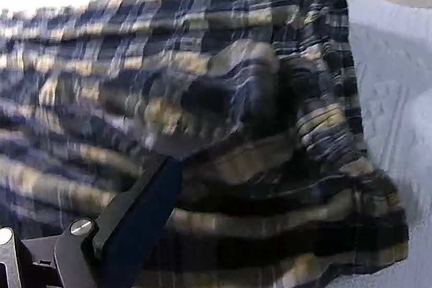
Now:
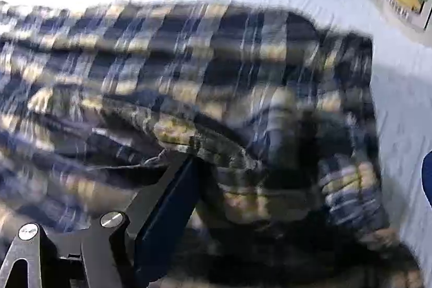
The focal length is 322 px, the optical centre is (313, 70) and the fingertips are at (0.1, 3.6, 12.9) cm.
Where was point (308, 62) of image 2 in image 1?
[290, 22]
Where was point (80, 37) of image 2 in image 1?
[87, 26]
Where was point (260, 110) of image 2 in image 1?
[240, 62]
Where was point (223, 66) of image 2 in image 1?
[217, 35]
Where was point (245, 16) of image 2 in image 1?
out of view
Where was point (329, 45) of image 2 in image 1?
[307, 6]
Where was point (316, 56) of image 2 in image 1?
[297, 16]
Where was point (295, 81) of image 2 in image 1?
[280, 40]
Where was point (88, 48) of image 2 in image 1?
[95, 34]
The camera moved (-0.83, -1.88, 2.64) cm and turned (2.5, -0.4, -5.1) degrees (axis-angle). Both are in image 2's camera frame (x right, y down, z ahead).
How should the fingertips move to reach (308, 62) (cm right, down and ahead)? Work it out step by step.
Match in image 1: (290, 22)
Lens distortion: small
Corrected for the turn = (290, 22) rotated by (-2.5, 0.4, 5.1) degrees = (296, 35)
Shift in y = 35 - 62 = -27 px
Pixels from centre = 35 - 70 = -35 px
Depth = (focal length * move down - pixels from centre * move ahead) / shift = (322 * (-1.88) - (-35) * 2.64) / (-27) = (-605.36 - (-92.4)) / (-27) = -512.96 / (-27) = 19.0 cm
Right of the camera = (x - centre x) * depth / focal length = (308 - 313) * 19.0 / 322 = -0.3 cm
Down from the camera = (y - centre y) * depth / focal length = (62 - 70) * 19.0 / 322 = -0.5 cm
Offset = (right, down, depth) - fingertips = (-0.3, -0.5, 19.0) - (0.1, 3.6, 12.9) = (-0.4, -4.1, 6.1) cm
Is that point where the fingertips would close? no
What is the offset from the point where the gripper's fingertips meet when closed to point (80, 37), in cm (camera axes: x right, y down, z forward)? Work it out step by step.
Match in image 1: (87, 26)
Lens distortion: too large to triangulate
Estimated depth ≈ 20.1 cm
Right of the camera ≈ -18.1 cm
Down from the camera ≈ -2.6 cm
Offset = (right, down, depth) - fingertips = (-18.1, -2.6, 20.1) - (0.1, 3.6, 12.9) = (-18.2, -6.2, 7.2) cm
Is that point where the fingertips would close? no
